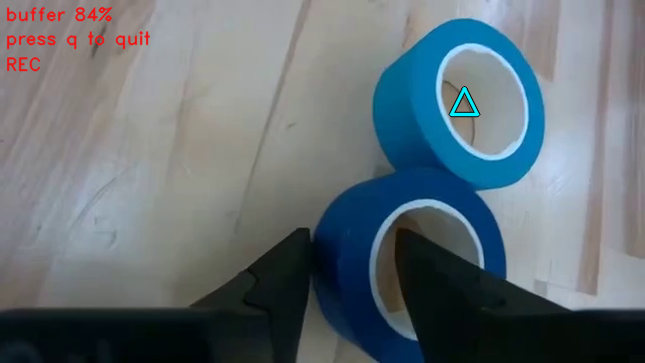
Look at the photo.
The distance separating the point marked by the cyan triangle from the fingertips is 0.08 m.
